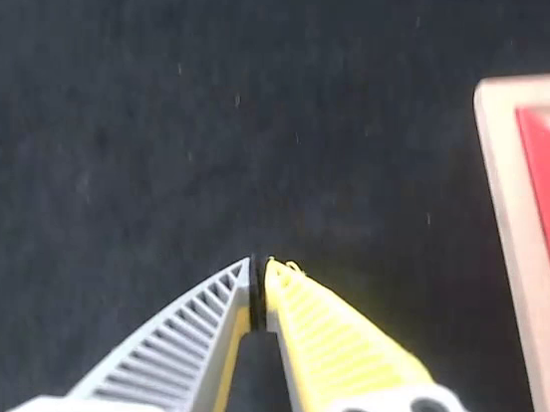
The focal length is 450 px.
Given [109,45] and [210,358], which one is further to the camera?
[109,45]

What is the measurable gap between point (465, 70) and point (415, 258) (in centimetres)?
7.4

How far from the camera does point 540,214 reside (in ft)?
0.479

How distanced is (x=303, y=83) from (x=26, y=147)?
11.1 centimetres

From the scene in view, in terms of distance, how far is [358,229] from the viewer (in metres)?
0.157

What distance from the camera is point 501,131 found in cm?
15.4

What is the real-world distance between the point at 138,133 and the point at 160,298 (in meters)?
0.064

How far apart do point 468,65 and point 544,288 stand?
0.084 meters

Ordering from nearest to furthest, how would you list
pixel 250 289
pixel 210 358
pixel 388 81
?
1. pixel 210 358
2. pixel 250 289
3. pixel 388 81

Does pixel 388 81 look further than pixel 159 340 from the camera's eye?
Yes

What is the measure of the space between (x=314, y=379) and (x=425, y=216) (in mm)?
87

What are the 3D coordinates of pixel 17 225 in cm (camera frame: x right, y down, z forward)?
(-9.5, 0.7, 16.9)

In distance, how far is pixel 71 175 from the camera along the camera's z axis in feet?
0.567

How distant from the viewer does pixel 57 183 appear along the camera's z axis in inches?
6.79

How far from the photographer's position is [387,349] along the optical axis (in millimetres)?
90

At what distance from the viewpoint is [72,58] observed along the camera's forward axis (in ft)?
0.616

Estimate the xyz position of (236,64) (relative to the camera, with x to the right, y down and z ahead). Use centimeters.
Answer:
(-1.5, -5.7, 17.9)

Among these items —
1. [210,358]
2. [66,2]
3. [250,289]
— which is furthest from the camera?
[66,2]

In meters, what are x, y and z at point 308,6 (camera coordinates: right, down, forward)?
(0.014, -0.081, 0.182)

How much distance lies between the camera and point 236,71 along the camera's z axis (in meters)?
0.178

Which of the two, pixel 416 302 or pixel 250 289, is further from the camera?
pixel 416 302

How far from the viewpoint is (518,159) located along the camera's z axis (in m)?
0.151

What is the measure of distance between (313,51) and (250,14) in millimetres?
32
